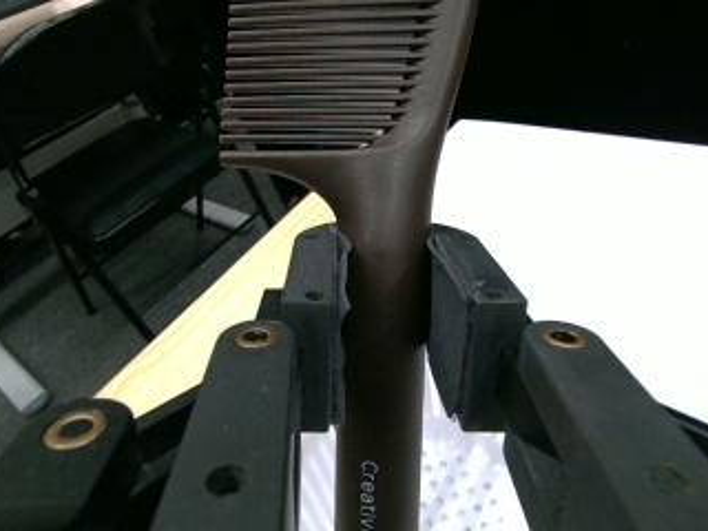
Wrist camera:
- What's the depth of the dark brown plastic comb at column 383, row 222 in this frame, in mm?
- The depth is 97 millimeters.
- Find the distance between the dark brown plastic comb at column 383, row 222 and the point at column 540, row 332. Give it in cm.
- Approximately 3.7 centimeters.
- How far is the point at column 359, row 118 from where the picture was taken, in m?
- 0.097 meters, roughly.
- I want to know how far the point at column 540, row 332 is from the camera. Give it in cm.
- About 7.5 centimeters.
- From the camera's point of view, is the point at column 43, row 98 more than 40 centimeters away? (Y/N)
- Y.
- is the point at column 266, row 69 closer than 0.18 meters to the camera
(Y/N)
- Y.
